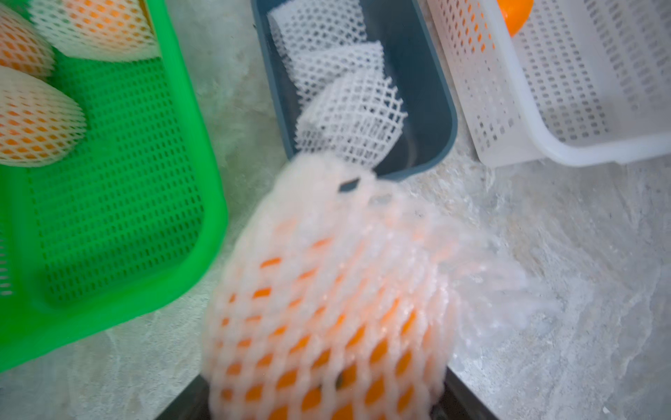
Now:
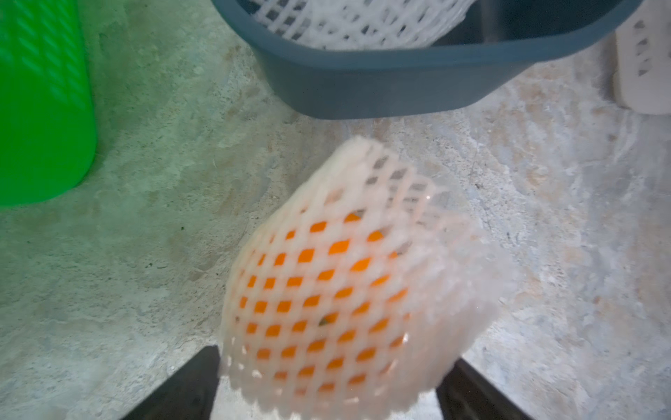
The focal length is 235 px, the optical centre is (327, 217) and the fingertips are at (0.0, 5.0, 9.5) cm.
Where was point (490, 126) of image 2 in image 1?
[420, 184]
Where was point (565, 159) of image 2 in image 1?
[462, 194]
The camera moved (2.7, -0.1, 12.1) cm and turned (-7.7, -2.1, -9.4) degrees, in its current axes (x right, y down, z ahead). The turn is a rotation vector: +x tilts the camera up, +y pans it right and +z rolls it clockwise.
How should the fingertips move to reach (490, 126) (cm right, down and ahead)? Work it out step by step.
In image 1: (420, 184)
Lens distortion: small
With the camera's turn undone = (420, 184) rotated by (7.7, 2.1, 9.4) degrees = (439, 168)
Parallax in x = 439 - 490 = -51 px
Pixels from centre = 439 - 327 = 112 px
Depth = (focal length * move right - pixels from centre * move ahead) / parallax = (235 * 2.7 - 112 * 12.1) / (-51) = (634.5 - 1355.2) / (-51) = -720.7 / (-51) = 14.1 cm
Right of the camera ≈ 9.8 cm
Down from the camera ≈ -5.2 cm
Offset = (right, down, depth) - fingertips = (9.8, -5.2, 14.1) - (0.0, 5.0, 9.5) = (9.8, -10.2, 4.6) cm
Between the fingers? no
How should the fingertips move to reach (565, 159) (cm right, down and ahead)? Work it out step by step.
In image 1: (462, 194)
Lens distortion: small
With the camera's turn undone = (462, 194) rotated by (7.7, 2.1, 9.4) degrees = (481, 185)
Parallax in x = 481 - 565 = -84 px
Pixels from centre = 481 - 327 = 154 px
Depth = (focal length * move right - pixels from centre * move ahead) / parallax = (235 * 2.7 - 154 * 12.1) / (-84) = (634.5 - 1863.4) / (-84) = -1228.9 / (-84) = 14.6 cm
Right of the camera ≈ 14.9 cm
Down from the camera ≈ -3.4 cm
Offset = (right, down, depth) - fingertips = (14.9, -3.4, 14.6) - (0.0, 5.0, 9.5) = (14.9, -8.4, 5.1) cm
Between the fingers? no
